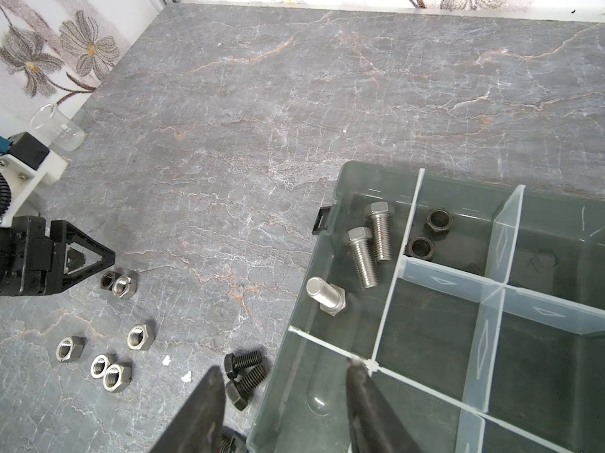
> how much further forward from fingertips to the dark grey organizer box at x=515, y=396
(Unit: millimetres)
64 mm
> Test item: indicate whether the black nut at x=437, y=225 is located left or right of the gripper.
right
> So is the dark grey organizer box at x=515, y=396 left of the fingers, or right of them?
right
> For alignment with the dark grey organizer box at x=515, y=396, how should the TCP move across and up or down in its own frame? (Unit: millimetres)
164 mm right, 101 mm down
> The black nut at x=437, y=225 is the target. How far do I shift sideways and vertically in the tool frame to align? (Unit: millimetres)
141 mm right, 26 mm down
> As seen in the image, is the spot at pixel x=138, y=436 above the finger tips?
no
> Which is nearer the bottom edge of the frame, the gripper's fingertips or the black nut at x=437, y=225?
the gripper's fingertips
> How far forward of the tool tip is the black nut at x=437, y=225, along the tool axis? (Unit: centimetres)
16.5 cm
